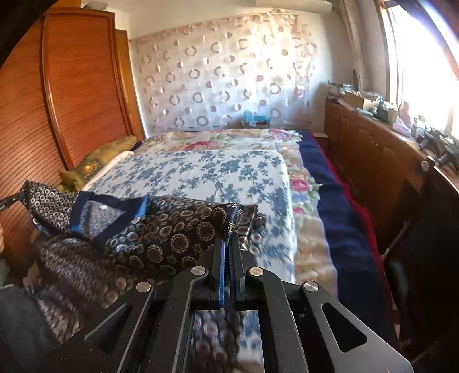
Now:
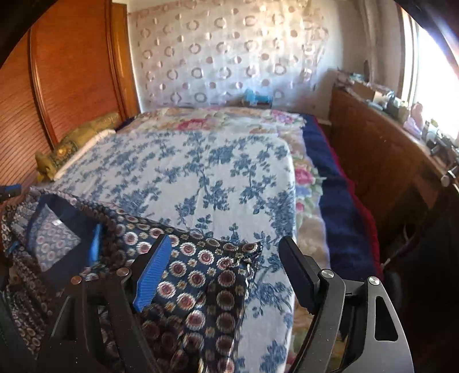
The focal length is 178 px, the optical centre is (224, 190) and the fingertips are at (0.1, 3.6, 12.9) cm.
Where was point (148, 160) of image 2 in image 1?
[171, 174]
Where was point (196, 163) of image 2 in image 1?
[211, 173]
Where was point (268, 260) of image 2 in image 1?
[270, 230]
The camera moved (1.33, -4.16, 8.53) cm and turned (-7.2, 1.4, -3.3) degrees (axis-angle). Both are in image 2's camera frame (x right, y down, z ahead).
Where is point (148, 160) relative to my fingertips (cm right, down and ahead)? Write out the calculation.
Same point in image 1: (171, 174)
Lens distortion: too large to triangulate
Estimated depth ≈ 32.6 cm
Right of the camera ≈ -15.2 cm
Down from the camera ≈ -5.8 cm
From the fingertips = (right, down, depth) - fingertips = (-15.2, -5.8, 32.6) - (0.1, 3.6, 12.9) = (-15.3, -9.4, 19.7) cm
Between the fingers? no
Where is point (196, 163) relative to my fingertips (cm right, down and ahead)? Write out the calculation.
Same point in image 1: (211, 173)
Lens distortion: too large to triangulate
Estimated depth ≈ 30.7 cm
Right of the camera = (x - centre x) × depth / focal length = (196 - 224) × 30.7 / 178 = -4.8 cm
Down from the camera = (y - centre y) × depth / focal length = (163 - 190) × 30.7 / 178 = -4.7 cm
From the fingertips = (right, down, depth) - fingertips = (-4.8, -4.7, 30.7) - (0.1, 3.6, 12.9) = (-4.9, -8.3, 17.8) cm
Between the fingers? no
